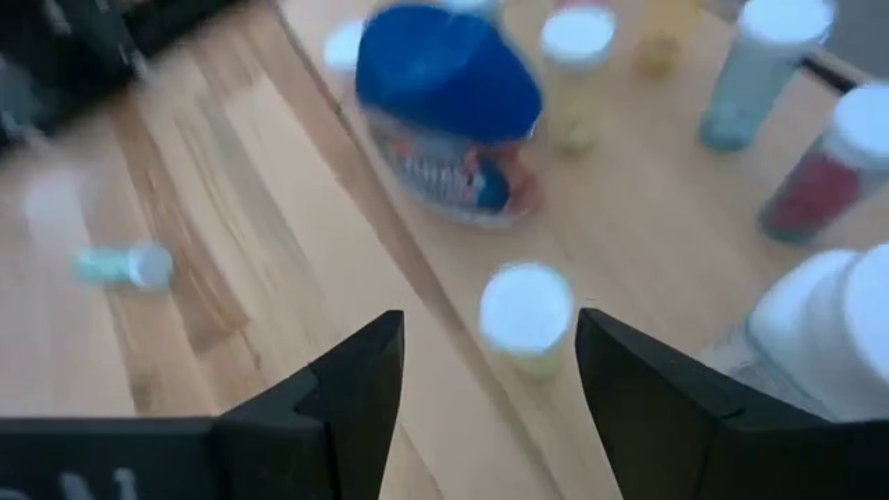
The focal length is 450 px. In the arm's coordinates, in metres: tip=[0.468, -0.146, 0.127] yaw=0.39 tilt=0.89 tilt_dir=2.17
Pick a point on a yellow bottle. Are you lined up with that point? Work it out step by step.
Yellow bottle: at (659, 64)
Spot straight below the gripper: (507, 353)
Offset right in the image ≈ 0.078 m
Offset up in the image ≈ 0.153 m
Image right, in the arm's axes = (cos(yaw), sin(yaw)) = (cos(0.39), sin(0.39)) = (0.925, 0.380)
Image up, in the arm's axes = (-sin(yaw), cos(yaw)) = (-0.380, 0.925)
Move = offset right · image right + offset up · image up = 0.078 · (0.925, 0.380) + 0.153 · (-0.380, 0.925) = (0.014, 0.171) m
Target = tip + move = (0.468, -0.146) + (0.014, 0.171) = (0.482, 0.025) m
Length of the move = √(0.014² + 0.171²) = 0.172 m
Lined up (within 0.02 m)? 0.172 ≥ 0.02, so no
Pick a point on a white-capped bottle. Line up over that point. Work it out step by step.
White-capped bottle: at (581, 25)
Spot straight below the gripper: (507, 353)
Offset right in the image ≈ 0.036 m
Offset up in the image ≈ 0.120 m
Image right, in the arm's axes = (cos(yaw), sin(yaw)) = (cos(0.39), sin(0.39)) = (0.925, 0.380)
Image up, in the arm's axes = (-sin(yaw), cos(yaw)) = (-0.380, 0.925)
Move = offset right · image right + offset up · image up = 0.036 · (0.925, 0.380) + 0.120 · (-0.380, 0.925) = (-0.012, 0.125) m
Target = tip + move = (0.468, -0.146) + (-0.012, 0.125) = (0.456, -0.021) m
Length of the move = √((-0.012)² + 0.125²) = 0.126 m
Lined up before moving (within 0.02 m)? 0.126 ≥ 0.02, so no
